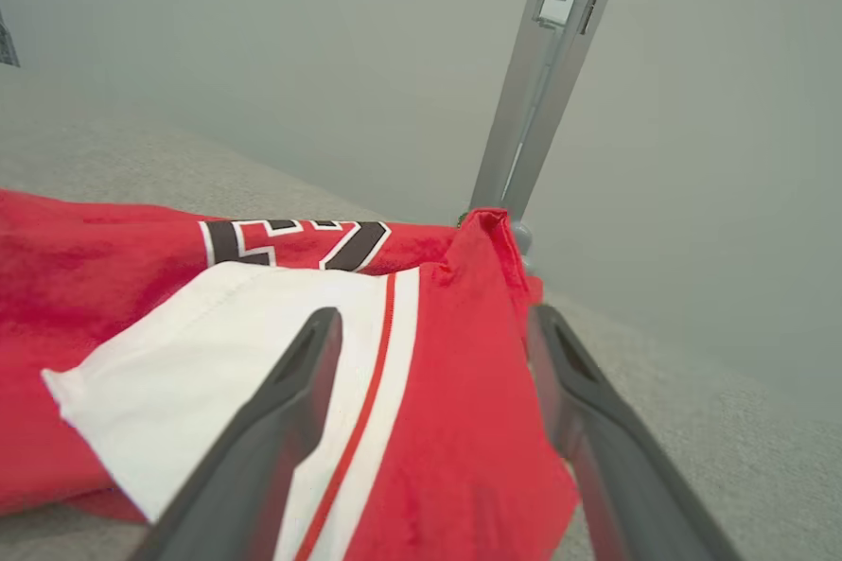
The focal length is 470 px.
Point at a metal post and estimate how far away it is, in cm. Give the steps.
Location: (539, 66)
Edges: (509, 62), (574, 85)
Size in the image = sqrt((574 - 509)^2 + (85 - 62)^2) = 69 px
Real size ≈ 6.8 cm
Depth = focal length * real size / size in the image = 470 * 6.8 / 69 = 46.3 cm
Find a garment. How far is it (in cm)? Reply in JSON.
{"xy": [0, 303], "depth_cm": 15.9}
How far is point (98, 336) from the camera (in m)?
0.17
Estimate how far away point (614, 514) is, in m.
0.07
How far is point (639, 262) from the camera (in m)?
0.51
